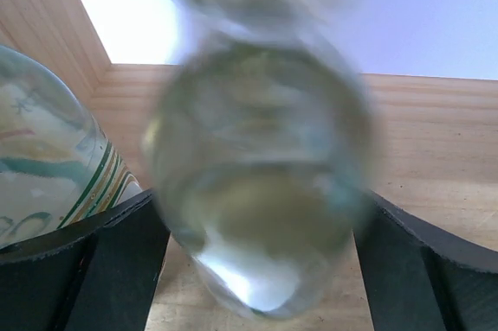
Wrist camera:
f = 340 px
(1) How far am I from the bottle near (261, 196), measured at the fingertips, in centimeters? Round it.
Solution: 4 centimeters
